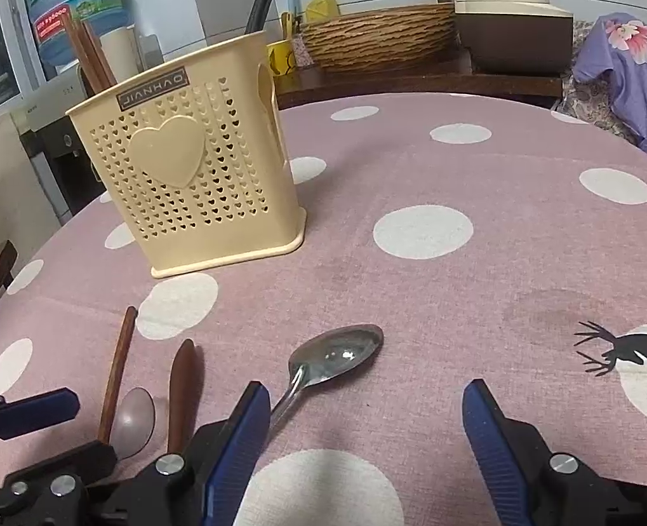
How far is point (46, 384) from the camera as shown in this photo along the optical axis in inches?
9.24

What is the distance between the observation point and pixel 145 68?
761 millimetres

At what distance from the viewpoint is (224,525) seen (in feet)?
0.227

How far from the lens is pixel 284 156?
284mm

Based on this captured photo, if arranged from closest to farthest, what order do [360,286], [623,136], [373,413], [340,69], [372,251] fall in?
[373,413] → [360,286] → [372,251] → [623,136] → [340,69]

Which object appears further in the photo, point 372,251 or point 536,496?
point 372,251

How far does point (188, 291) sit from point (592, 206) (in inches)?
12.43

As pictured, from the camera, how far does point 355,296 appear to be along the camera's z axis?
232mm

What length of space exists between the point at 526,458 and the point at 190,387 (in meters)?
0.174

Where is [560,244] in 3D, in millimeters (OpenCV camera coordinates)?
(156, -15, 225)

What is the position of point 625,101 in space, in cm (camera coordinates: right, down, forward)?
(52.8, -30.5, 50.1)

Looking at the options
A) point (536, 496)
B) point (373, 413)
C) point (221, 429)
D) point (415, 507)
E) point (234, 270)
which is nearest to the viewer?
point (536, 496)

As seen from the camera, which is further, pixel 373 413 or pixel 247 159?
pixel 247 159

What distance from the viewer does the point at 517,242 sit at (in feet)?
0.776

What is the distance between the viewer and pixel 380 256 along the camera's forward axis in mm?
258

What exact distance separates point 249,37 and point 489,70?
0.616 m

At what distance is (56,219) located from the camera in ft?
3.197

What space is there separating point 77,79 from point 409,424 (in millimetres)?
940

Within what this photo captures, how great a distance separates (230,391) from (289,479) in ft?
0.209

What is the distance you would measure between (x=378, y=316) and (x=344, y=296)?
0.028 metres

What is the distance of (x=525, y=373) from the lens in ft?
0.525

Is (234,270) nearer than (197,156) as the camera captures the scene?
No

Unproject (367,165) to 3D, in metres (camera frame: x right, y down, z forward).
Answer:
(0.042, -0.098, 0.380)
